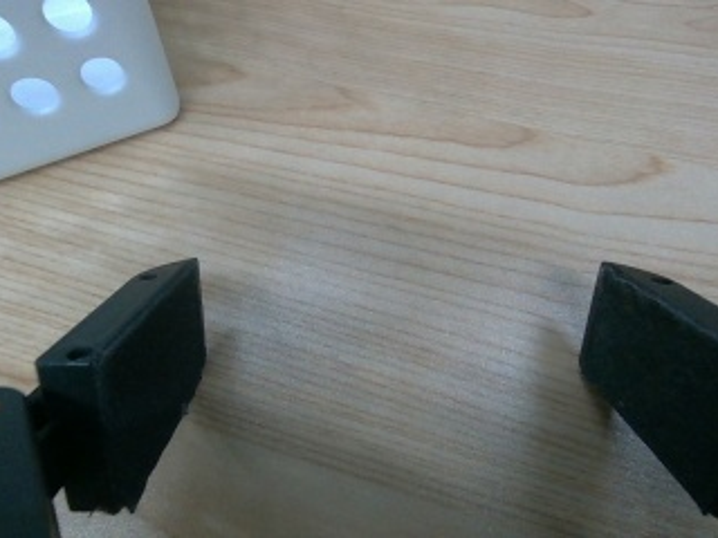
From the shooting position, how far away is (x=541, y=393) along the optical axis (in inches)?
3.95

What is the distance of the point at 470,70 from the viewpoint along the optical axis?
14.5 centimetres

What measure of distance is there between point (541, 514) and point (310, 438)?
0.147 ft

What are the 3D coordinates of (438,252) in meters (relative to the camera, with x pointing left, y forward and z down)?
(-0.019, 0.115, -0.004)

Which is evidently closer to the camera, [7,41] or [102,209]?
[7,41]

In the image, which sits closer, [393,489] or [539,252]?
[393,489]

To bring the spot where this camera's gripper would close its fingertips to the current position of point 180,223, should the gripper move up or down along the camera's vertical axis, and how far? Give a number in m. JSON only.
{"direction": "up", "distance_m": 0.020}

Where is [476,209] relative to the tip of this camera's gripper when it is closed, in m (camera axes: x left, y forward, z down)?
(-0.024, 0.009, -0.023)

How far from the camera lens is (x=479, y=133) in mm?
133

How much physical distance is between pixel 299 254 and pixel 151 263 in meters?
0.035

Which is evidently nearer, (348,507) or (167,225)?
(348,507)

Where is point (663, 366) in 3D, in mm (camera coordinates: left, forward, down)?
(-44, 72, 14)

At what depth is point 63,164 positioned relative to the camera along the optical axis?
12.4 centimetres

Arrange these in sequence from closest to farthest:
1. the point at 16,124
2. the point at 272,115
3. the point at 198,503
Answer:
the point at 198,503, the point at 16,124, the point at 272,115

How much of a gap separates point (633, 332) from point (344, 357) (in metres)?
0.053

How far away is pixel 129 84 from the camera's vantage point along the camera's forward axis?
0.382 feet

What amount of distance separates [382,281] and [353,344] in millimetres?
16

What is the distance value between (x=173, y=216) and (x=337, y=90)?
5.9 centimetres

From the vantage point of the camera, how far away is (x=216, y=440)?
0.094 meters

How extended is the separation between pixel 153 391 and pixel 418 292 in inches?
2.36

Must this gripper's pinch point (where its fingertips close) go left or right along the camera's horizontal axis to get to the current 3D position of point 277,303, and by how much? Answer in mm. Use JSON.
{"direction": "left", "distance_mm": 24}

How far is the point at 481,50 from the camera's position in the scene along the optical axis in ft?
0.489

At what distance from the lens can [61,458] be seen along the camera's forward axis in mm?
61

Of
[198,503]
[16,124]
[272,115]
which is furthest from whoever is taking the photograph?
[272,115]

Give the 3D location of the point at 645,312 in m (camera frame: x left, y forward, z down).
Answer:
(-0.044, 0.076, 0.007)

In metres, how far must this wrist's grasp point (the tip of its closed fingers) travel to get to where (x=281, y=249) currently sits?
0.027

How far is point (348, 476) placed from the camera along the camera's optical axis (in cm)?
9.2
